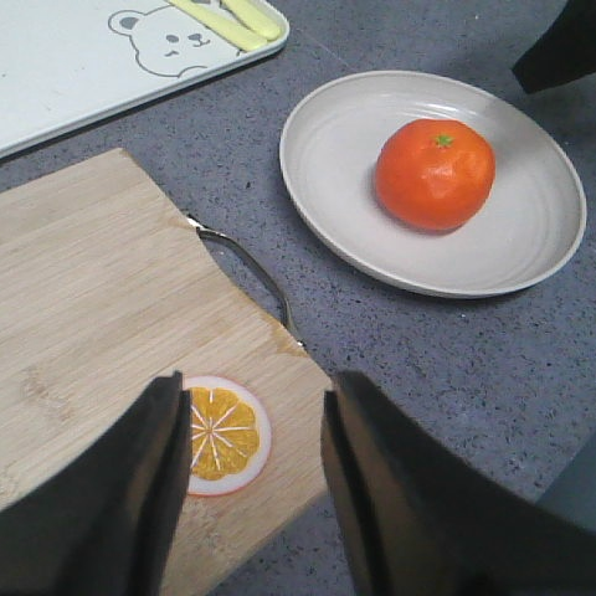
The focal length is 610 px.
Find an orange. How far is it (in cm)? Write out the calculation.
Location: (435, 167)
Edge pixels: (380, 155), (490, 191)
Size in pixels = sqrt((490 - 380)^2 + (191 - 155)^2) = 116 px
True size: about 6.9 cm
Depth = focal length * true size / size in pixels = 610 * 6.9 / 116 = 36.3 cm
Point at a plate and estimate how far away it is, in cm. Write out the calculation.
Location: (525, 232)
Edge pixels: (282, 135), (582, 235)
Size in pixels = sqrt((582 - 282)^2 + (235 - 135)^2) = 316 px
True size: about 19.6 cm
Depth = focal length * true size / size in pixels = 610 * 19.6 / 316 = 37.8 cm
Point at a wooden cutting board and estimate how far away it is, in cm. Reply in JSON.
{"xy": [21, 316], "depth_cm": 31.1}
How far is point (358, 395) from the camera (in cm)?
10.5
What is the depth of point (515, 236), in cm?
40.5
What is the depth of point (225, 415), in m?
0.29
